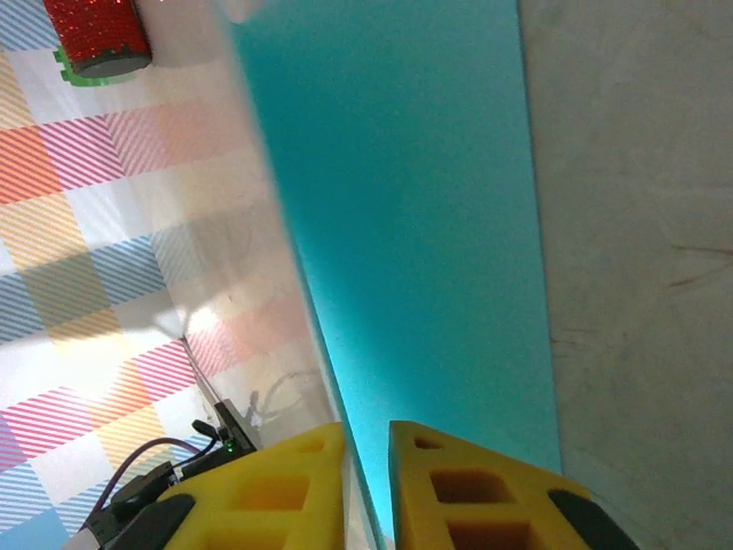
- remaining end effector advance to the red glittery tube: 7.1 inches.
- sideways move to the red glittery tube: Left 5.1 inches.
